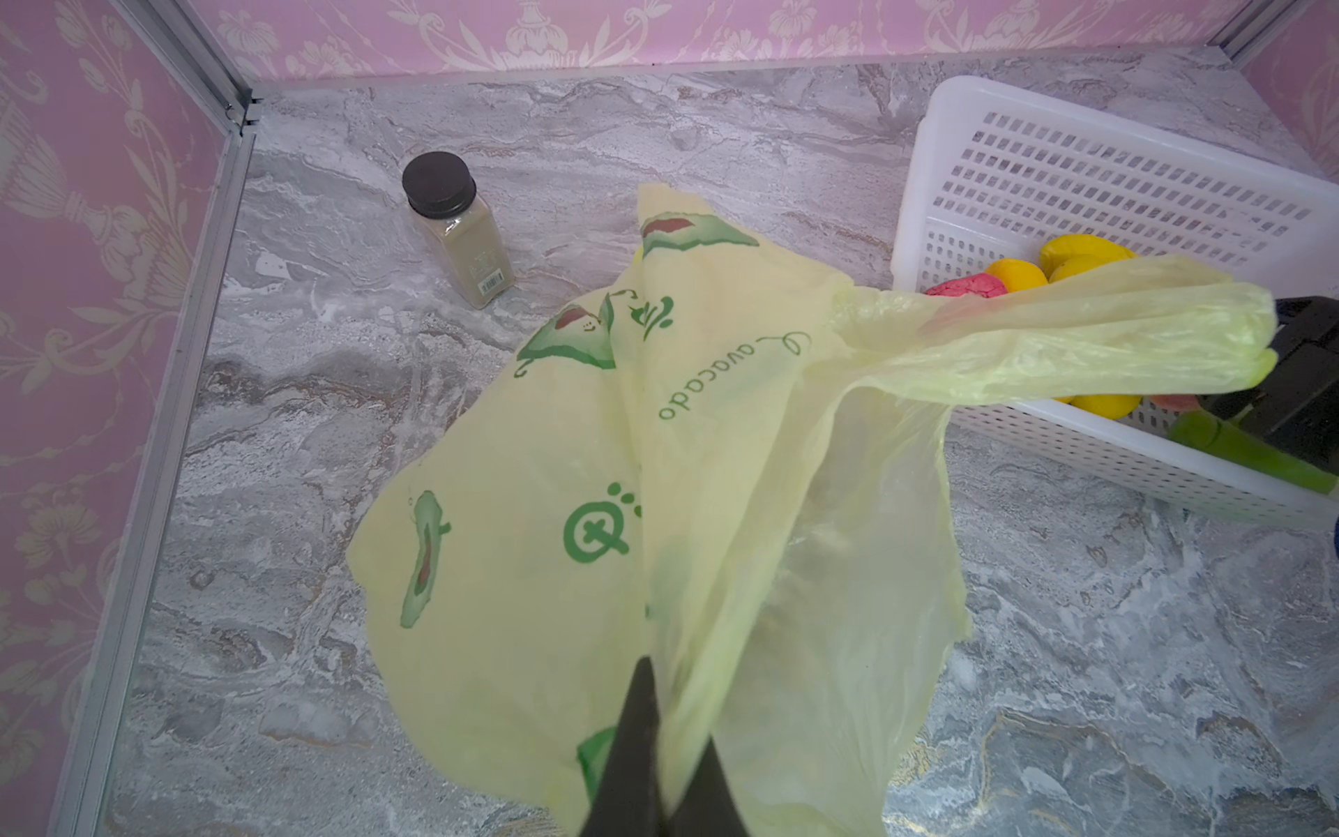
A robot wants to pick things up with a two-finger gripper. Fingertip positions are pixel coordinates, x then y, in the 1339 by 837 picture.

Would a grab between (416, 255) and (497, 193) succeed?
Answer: Yes

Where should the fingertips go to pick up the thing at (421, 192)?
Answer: [[402, 233], [499, 196]]

